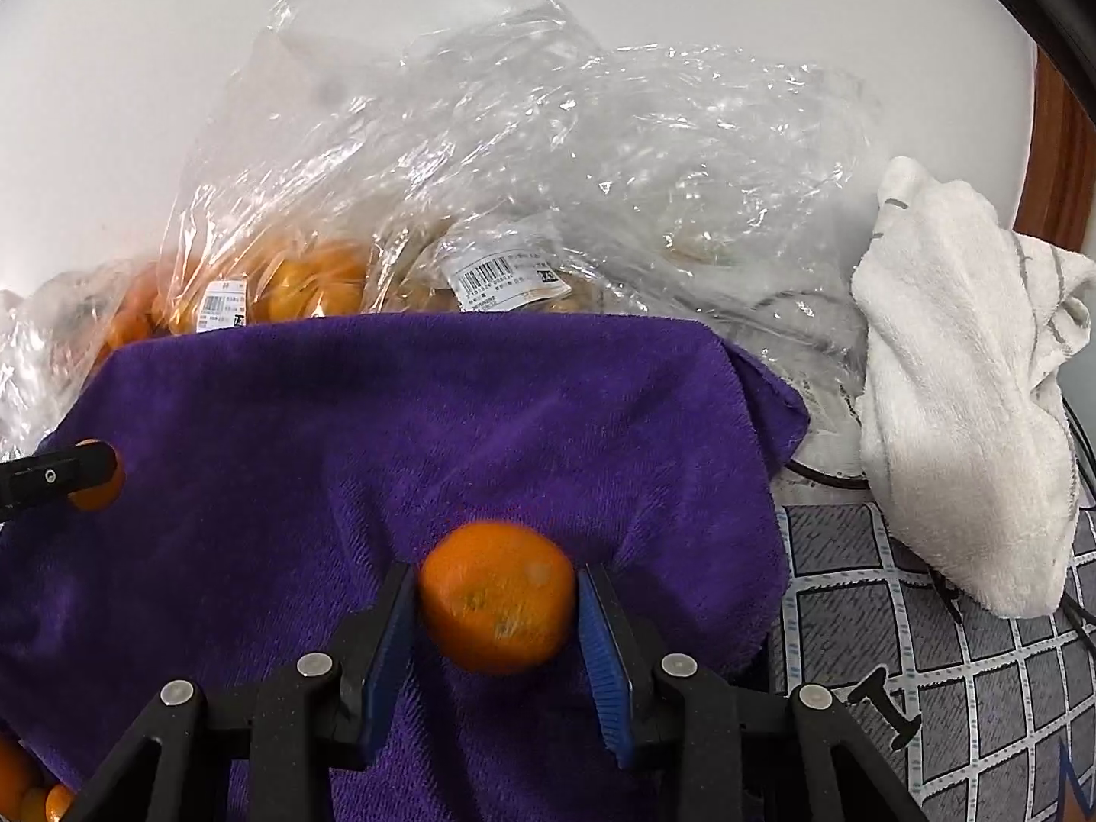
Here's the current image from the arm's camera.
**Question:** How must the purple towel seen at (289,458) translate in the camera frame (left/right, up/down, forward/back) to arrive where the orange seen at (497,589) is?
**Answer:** right: 0.087 m; down: 0.028 m; back: 0.084 m

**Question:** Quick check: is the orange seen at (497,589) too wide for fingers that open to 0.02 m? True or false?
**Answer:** true

